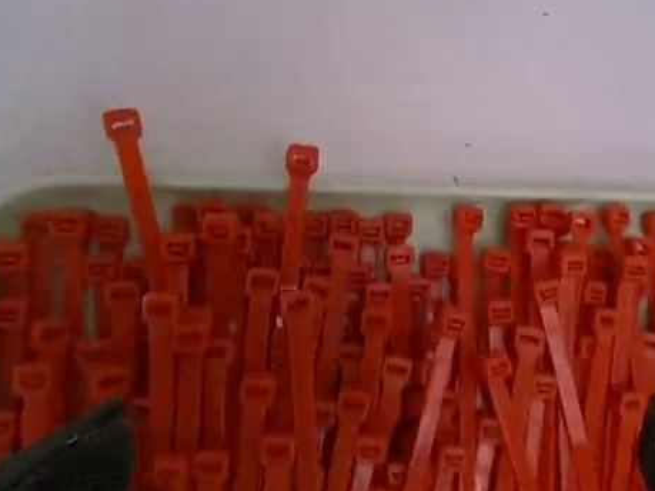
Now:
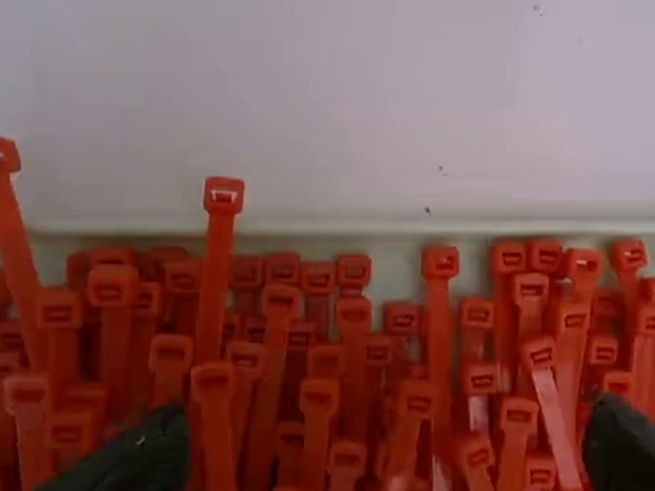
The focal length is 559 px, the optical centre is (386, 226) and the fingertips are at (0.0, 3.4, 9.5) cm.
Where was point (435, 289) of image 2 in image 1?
[464, 240]
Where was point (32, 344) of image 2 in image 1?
[153, 274]
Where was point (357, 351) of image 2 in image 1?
[402, 289]
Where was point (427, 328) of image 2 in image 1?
[457, 271]
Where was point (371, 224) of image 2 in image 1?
[413, 188]
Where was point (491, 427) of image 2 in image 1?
[508, 348]
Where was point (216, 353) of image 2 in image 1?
[296, 285]
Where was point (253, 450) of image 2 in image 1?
[322, 364]
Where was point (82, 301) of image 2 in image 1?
[195, 240]
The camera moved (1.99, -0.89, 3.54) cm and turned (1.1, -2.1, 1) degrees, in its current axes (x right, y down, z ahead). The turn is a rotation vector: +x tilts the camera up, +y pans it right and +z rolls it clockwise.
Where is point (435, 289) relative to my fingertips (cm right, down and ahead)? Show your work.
Same point in image 1: (464, 240)
Lens distortion: small
Without the rotation = (464, 240) rotated by (-1.1, 2.1, -1) degrees = (485, 249)
Disparity in x = 485 - 435 = 50 px
Pixels from centre = 485 - 386 = 99 px
Depth = (focal length × move right - pixels from centre × move ahead) / disparity = (559 × 1.99 - 99 × 3.54) / 50 = (1112.41 - 350.46) / 50 = 761.95 / 50 = 15.2 cm
Right of the camera = (x - centre x) × depth / focal length = (435 - 386) × 15.2 / 559 = 1.3 cm
Down from the camera = (y - centre y) × depth / focal length = (289 - 226) × 15.2 / 559 = 1.7 cm
Offset = (right, down, depth) - fingertips = (1.3, 1.7, 15.2) - (0.0, 3.4, 9.5) = (1.3, -1.7, 5.7) cm
Is that point where the fingertips would close? no
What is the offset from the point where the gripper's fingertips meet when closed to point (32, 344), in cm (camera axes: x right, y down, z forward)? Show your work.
Same point in image 1: (153, 274)
Lens distortion: small
Without the rotation = (153, 274) rotated by (-1.1, 2.1, -1) degrees = (177, 288)
Disparity in x = 177 - 32 = 145 px
Pixels from centre = 177 - 386 = -209 px
Depth = (focal length × move right - pixels from centre × move ahead) / disparity = (559 × 1.99 - (-209) × 3.54) / 145 = (1112.41 - (-739.86)) / 145 = 1852.27 / 145 = 12.8 cm
Right of the camera = (x - centre x) × depth / focal length = (32 - 386) × 12.8 / 559 = -8.1 cm
Down from the camera = (y - centre y) × depth / focal length = (344 - 226) × 12.8 / 559 = 2.7 cm
Offset = (right, down, depth) - fingertips = (-8.1, 2.7, 12.8) - (0.0, 3.4, 9.5) = (-8.1, -0.7, 3.3) cm
Is that point where the fingertips would close? no
